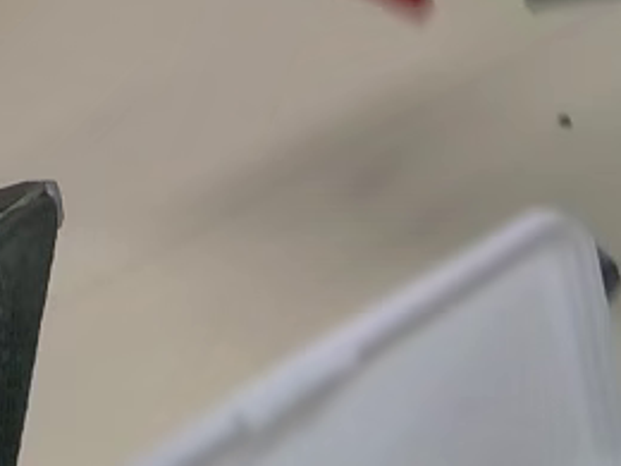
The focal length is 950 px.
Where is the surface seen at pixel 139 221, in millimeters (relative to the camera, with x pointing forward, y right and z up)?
(363, -66, 5)

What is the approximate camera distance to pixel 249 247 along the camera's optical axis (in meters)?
0.35

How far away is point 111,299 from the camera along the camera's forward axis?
0.33m

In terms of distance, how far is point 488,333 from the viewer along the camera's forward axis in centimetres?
22.0

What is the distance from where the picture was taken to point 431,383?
0.21 meters

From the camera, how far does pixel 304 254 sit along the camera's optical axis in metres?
0.35

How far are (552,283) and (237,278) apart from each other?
0.449ft

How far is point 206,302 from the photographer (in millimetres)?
330

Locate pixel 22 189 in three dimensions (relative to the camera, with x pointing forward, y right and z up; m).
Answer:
(0.097, -0.030, 0.004)

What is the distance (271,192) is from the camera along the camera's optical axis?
38.4 cm

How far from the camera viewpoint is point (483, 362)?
22.1cm

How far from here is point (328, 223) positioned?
0.37m

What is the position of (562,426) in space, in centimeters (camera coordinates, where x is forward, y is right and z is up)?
(24.5, 6.4, -4.9)
